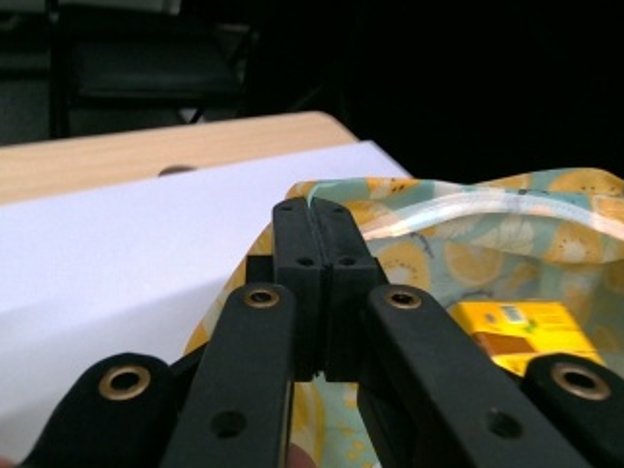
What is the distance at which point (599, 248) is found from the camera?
204mm

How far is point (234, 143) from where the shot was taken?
0.454 metres

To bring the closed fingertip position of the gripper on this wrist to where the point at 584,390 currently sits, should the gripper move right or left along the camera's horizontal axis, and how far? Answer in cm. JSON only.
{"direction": "right", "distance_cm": 3.6}

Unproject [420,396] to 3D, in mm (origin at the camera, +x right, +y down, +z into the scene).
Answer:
(14, 22, 58)

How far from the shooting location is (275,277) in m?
0.087

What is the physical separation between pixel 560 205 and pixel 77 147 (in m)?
0.375

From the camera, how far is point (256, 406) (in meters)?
0.052

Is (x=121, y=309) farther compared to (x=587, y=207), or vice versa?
(x=121, y=309)

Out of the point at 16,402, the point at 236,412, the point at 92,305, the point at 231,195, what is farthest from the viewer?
the point at 231,195

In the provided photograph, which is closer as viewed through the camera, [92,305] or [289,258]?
[289,258]

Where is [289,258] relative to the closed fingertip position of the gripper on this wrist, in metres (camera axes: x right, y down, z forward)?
(-0.005, -0.002, -0.025)

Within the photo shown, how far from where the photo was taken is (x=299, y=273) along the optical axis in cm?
8.6

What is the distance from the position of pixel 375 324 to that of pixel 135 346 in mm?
211

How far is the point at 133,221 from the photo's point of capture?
1.009ft

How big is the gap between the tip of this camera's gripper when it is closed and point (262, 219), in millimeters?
249

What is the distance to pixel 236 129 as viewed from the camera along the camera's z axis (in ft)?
1.555

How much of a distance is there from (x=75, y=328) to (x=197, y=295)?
7.8 centimetres

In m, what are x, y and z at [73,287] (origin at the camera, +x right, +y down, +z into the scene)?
(-0.151, 0.034, 0.254)

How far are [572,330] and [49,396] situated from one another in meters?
0.262

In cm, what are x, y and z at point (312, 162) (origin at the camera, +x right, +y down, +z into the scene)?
(0.0, -7.5, 44.5)

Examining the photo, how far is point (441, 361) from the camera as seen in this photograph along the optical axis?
0.203 ft

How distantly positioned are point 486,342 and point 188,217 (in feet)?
0.760

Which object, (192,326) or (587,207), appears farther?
(192,326)

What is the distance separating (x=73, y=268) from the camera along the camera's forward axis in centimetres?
26.4

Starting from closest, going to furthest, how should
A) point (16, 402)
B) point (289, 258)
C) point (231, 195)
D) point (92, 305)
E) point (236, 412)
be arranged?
point (236, 412)
point (289, 258)
point (16, 402)
point (92, 305)
point (231, 195)

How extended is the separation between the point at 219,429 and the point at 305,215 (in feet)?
0.234

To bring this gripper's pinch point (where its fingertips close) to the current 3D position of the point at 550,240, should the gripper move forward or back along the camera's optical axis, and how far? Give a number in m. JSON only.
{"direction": "forward", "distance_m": 0.087}
